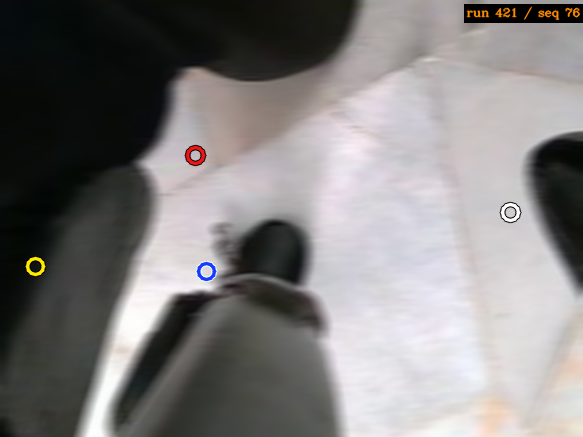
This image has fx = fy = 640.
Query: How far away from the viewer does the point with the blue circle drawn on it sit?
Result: Approx. 62.6 cm.
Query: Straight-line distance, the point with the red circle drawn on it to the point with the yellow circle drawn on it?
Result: Approx. 55.1 cm.
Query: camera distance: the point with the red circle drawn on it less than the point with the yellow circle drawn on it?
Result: Nope.
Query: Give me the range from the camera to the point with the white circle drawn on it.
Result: Approx. 61.6 cm.
